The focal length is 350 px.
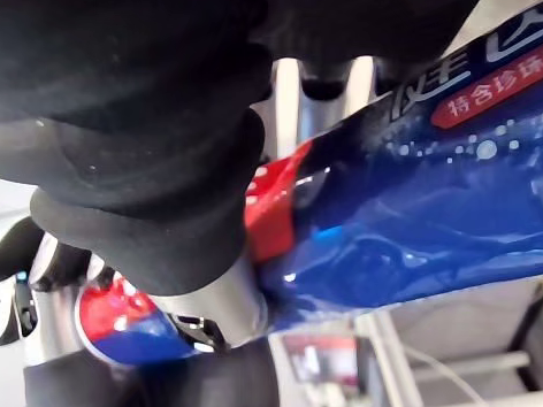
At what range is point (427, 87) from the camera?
9.1 centimetres

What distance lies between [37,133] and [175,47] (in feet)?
0.087

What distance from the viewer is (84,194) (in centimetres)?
6.7

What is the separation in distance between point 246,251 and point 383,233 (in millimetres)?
44

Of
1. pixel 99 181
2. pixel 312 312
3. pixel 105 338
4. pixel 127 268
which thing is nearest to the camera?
pixel 99 181

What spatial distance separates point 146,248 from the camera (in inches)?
3.16

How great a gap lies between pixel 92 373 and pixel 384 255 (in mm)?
136

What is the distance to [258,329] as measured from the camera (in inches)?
4.72

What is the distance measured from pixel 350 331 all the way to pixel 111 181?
0.890m

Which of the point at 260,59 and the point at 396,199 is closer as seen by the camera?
the point at 260,59

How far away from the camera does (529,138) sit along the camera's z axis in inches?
2.95

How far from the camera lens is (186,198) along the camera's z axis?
0.073 metres

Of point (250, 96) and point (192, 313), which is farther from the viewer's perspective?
point (192, 313)

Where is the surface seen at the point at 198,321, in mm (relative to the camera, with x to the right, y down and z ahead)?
(-22, 37, 108)

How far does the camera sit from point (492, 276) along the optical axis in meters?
0.094

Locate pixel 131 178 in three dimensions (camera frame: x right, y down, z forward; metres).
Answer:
(-0.025, -0.004, 0.065)

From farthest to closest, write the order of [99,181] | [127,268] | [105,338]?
[105,338], [127,268], [99,181]

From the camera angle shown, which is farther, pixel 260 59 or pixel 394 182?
pixel 394 182

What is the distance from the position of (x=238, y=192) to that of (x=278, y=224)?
0.035 metres

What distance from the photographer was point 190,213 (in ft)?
0.252

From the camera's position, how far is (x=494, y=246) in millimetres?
87

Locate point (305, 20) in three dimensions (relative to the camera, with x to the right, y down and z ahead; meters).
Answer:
(0.008, -0.043, 0.083)
